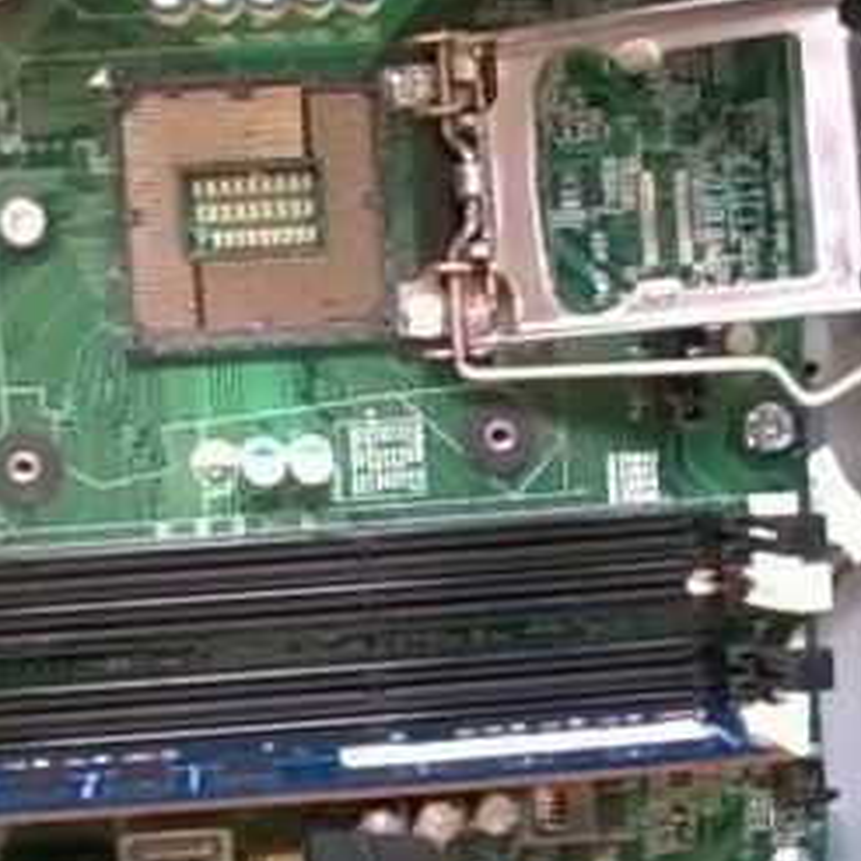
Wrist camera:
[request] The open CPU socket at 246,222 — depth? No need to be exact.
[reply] 22 centimetres
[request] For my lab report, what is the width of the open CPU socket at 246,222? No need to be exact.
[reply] 4 centimetres
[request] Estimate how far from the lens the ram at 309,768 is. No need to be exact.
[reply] 20 centimetres
